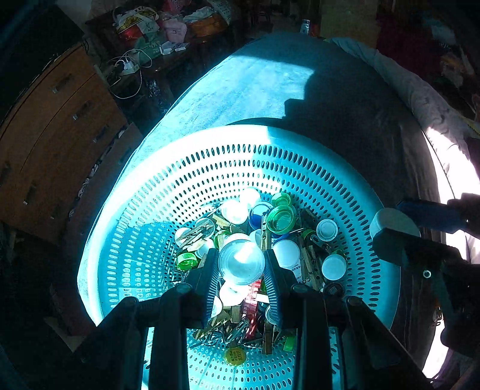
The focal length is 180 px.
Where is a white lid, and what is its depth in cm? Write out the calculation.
Pixel: (240, 259)
Endpoints: (241, 239), (241, 285)
Apparent size = 285 − 239 = 46 px
Physical size ≈ 3.1 cm
Distance from the camera = focal length × physical size / apparent size = 180 × 3.1 / 46 = 12.1 cm
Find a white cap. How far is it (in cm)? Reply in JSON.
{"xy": [334, 267], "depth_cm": 21.0}
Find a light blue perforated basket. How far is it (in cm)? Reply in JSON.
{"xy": [279, 154], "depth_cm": 22.6}
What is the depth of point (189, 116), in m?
0.357
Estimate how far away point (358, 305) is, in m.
0.062
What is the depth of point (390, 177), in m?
0.297
